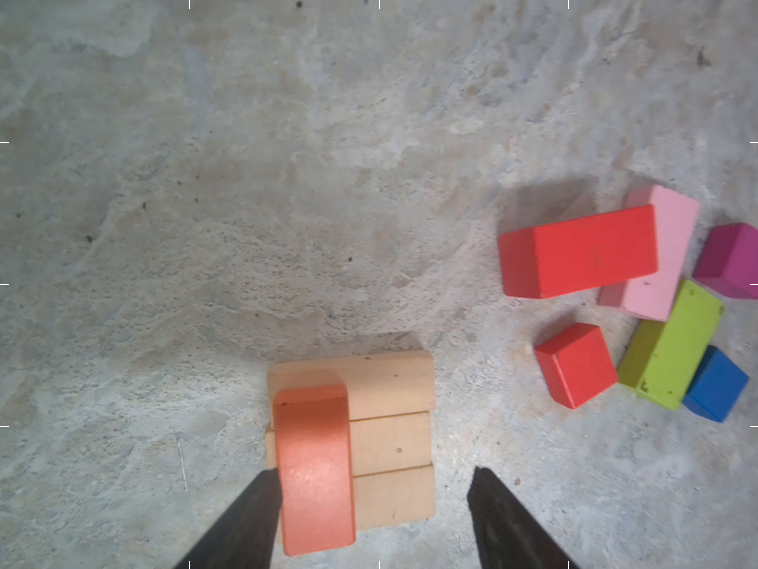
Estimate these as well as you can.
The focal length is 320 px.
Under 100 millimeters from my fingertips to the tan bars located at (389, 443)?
Yes.
